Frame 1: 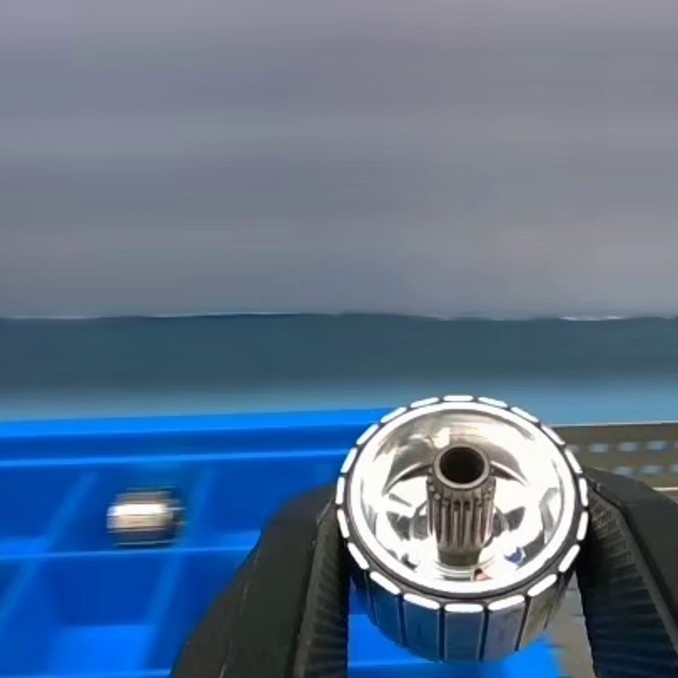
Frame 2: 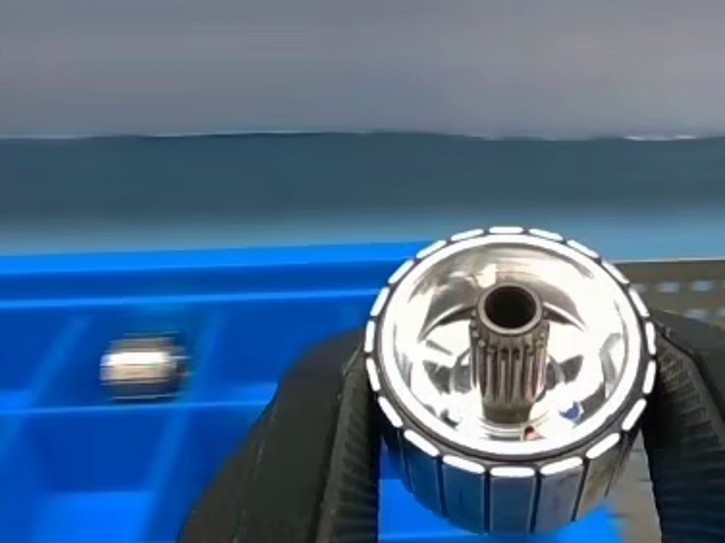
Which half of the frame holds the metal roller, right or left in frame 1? Right
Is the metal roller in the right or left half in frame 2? Right
